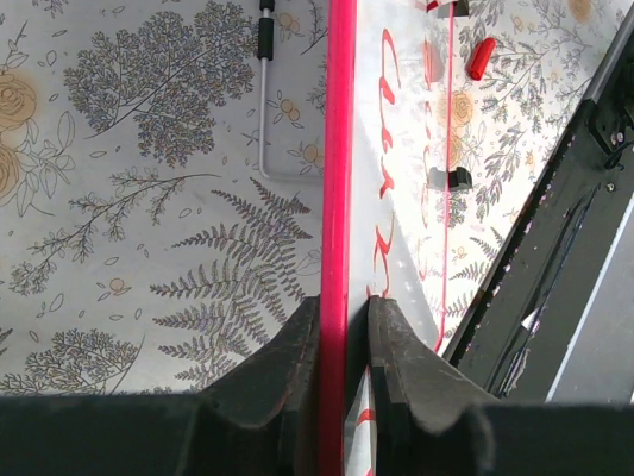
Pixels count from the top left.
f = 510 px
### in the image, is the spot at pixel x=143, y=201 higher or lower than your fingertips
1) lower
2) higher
2) higher

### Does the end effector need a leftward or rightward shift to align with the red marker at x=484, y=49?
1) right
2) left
1) right

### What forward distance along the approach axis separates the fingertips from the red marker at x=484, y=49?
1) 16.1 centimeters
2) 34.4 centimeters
2) 34.4 centimeters

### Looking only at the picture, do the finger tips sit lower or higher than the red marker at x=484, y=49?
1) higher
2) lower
2) lower

